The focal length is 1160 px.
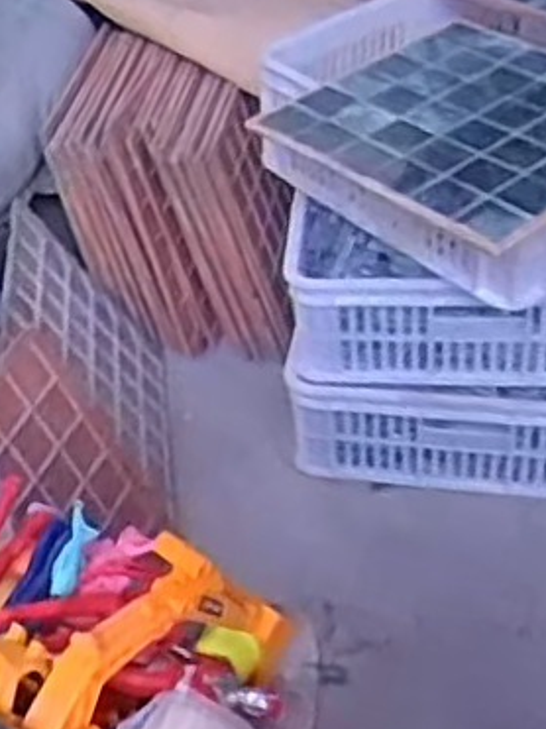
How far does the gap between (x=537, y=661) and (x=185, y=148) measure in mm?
770

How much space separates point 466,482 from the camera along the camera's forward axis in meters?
1.45

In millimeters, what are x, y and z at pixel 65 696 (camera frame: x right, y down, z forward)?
(-91, 146, 504)

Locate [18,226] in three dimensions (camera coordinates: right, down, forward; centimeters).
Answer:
(-32.3, -17.5, 145.5)

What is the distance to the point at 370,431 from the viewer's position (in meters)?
1.44

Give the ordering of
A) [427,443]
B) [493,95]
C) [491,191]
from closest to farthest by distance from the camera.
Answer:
[491,191]
[493,95]
[427,443]

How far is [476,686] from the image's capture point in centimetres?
118.9

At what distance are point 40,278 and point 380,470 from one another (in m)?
0.48

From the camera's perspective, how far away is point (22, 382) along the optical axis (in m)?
1.21

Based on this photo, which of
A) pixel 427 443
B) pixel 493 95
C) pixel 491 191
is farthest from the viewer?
pixel 427 443

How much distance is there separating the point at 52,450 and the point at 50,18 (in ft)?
3.08

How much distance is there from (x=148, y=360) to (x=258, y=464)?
0.23 m

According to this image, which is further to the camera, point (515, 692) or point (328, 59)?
point (328, 59)

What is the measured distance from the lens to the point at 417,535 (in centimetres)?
139.0

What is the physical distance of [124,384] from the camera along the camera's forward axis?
1.52 meters

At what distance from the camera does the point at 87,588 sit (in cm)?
60.7

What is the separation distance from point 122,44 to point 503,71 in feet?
2.31

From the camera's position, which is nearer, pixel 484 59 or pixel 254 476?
pixel 484 59

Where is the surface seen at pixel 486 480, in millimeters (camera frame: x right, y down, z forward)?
(259, 142, 1434)

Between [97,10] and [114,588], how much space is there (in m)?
1.48

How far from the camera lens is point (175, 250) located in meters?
1.61

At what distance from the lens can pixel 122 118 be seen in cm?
153.4
